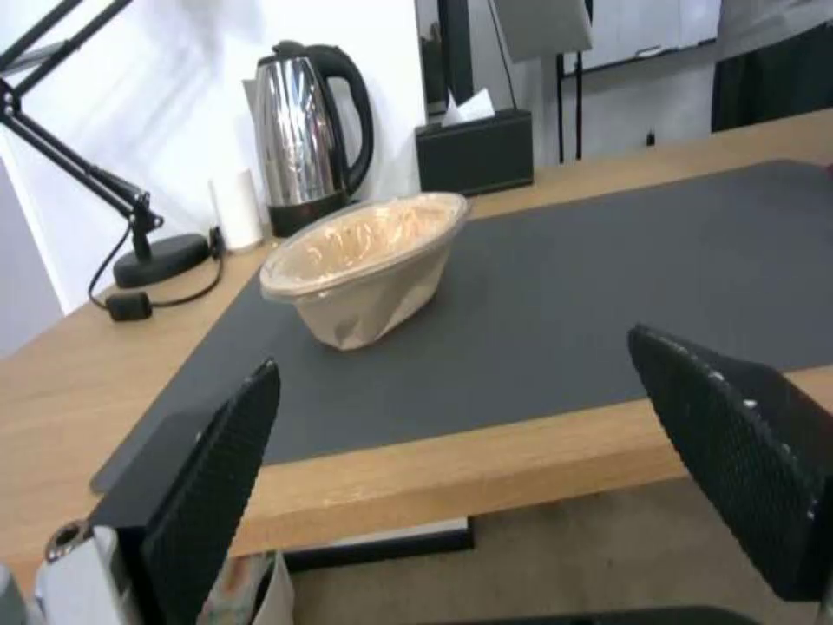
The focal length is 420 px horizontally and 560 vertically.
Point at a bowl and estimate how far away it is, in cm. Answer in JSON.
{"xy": [360, 270], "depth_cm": 30.6}
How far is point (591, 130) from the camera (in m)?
2.80
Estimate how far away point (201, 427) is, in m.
0.09
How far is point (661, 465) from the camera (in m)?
0.21
